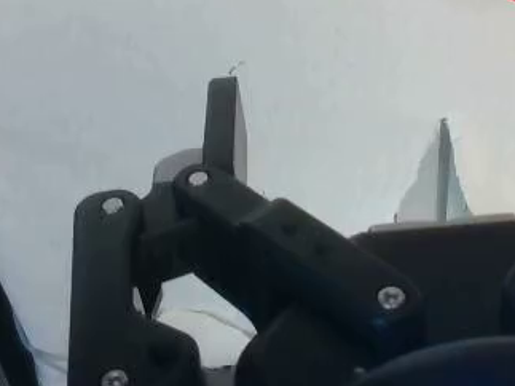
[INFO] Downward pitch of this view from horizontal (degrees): 44 deg
